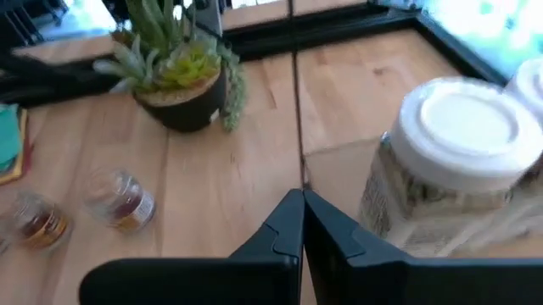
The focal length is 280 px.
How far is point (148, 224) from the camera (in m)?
0.254
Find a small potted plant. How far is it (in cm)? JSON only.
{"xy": [176, 66], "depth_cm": 26.4}
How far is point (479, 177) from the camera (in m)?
0.089
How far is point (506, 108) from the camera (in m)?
0.096
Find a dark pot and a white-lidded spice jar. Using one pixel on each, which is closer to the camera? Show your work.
Dark pot: at (185, 117), depth ~ 29.0 cm
White-lidded spice jar: at (461, 147), depth ~ 8.8 cm
Depths: 8.8 < 29.0
Closer to the camera: white-lidded spice jar
